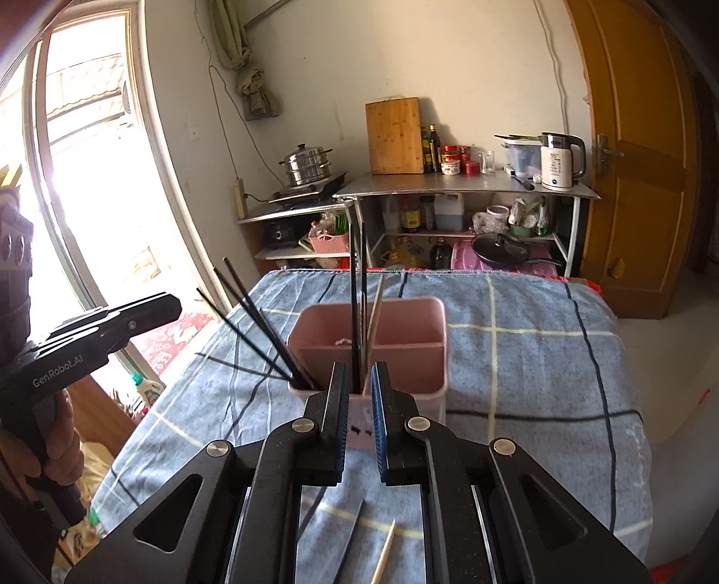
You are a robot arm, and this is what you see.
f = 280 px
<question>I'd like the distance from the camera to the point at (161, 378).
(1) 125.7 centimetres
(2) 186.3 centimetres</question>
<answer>1</answer>
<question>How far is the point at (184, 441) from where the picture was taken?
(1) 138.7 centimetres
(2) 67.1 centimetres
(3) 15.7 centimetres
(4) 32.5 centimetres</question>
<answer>4</answer>
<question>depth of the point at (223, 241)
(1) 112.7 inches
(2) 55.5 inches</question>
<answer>2</answer>
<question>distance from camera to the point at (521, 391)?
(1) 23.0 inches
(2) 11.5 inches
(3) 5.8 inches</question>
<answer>2</answer>
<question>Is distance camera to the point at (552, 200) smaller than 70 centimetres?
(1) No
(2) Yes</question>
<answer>1</answer>
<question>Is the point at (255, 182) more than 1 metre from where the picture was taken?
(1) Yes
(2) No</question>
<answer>1</answer>
